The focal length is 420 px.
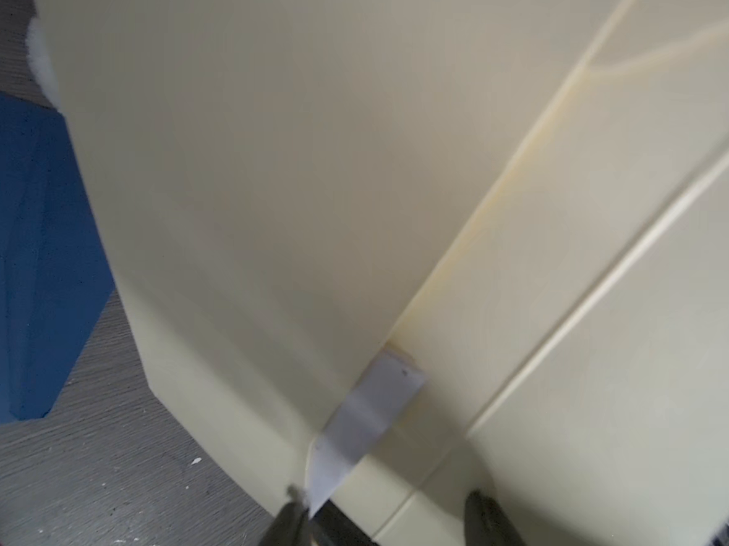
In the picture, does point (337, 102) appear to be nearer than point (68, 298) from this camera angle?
Yes

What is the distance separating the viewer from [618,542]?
0.073 metres

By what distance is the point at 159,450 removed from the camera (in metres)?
0.381

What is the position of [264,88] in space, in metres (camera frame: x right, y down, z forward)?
(-0.012, -0.021, 0.053)

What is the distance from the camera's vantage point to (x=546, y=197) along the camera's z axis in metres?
0.047

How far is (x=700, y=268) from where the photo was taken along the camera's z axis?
0.148 feet

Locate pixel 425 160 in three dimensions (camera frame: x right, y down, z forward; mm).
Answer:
(7, -12, 49)

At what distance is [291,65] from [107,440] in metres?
0.396

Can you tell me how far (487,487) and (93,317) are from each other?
0.346m

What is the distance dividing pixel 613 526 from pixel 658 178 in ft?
0.202

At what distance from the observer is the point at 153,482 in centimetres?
37.6

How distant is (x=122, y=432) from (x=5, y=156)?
8.56 inches

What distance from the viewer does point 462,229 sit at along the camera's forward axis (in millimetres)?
54

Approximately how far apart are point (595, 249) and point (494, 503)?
6.2cm

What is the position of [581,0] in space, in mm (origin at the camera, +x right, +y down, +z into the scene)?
(19, -22, 37)

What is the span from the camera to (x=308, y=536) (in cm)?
9.3

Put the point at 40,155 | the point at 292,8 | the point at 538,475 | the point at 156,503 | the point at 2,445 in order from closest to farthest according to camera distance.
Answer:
the point at 292,8 → the point at 538,475 → the point at 2,445 → the point at 40,155 → the point at 156,503

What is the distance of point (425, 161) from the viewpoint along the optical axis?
49 millimetres

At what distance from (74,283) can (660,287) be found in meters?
0.388

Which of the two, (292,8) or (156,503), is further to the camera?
(156,503)

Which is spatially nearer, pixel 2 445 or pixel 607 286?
pixel 607 286

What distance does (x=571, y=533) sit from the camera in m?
0.078

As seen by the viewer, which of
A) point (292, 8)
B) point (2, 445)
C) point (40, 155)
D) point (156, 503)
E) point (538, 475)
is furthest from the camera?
point (156, 503)
